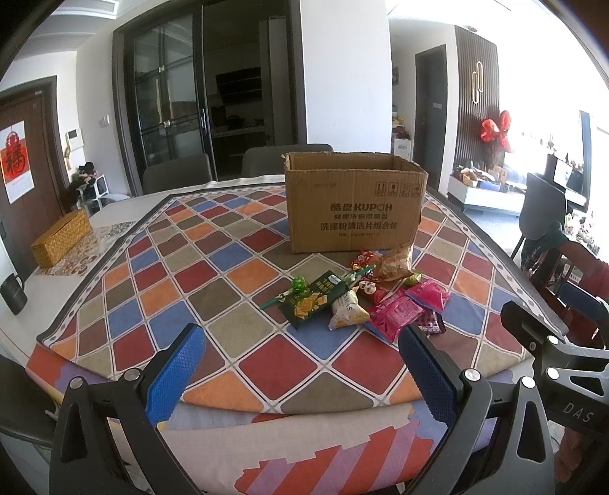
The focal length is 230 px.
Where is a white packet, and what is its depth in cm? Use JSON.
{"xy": [348, 312], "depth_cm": 26.9}
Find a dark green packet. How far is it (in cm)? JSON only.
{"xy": [313, 300], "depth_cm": 29.0}
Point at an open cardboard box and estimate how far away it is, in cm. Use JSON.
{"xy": [353, 201], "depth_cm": 34.9}
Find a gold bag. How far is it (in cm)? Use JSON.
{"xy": [396, 264], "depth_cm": 31.6}
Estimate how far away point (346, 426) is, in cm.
17.7
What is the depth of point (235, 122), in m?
3.104
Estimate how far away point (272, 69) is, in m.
1.287
